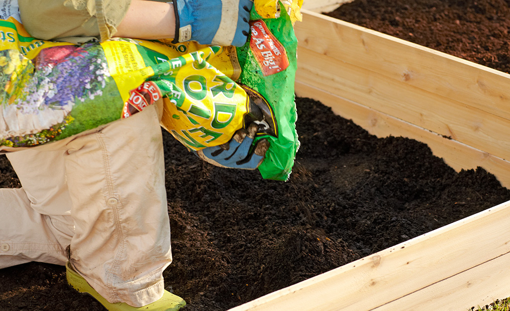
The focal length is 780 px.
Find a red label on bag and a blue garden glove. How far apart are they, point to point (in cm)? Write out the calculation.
Red label on bag: pixel (267, 49), depth ≈ 180.2 cm
Blue garden glove: pixel (237, 151), depth ≈ 183.1 cm
Offset in the image plane ≈ 24.6 cm
Depth offset = 183.1 − 180.2 = 2.9 cm
Total distance = √(offset in the image plane² + depth offset²) = √(24.6² + 2.9²) = 24.8 cm
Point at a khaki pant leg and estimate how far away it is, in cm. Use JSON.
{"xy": [121, 208], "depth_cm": 170.2}
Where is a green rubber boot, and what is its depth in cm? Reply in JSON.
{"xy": [122, 306], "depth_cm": 181.8}
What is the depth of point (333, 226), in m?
2.19
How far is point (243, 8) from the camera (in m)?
1.74
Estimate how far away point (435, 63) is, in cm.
242.9
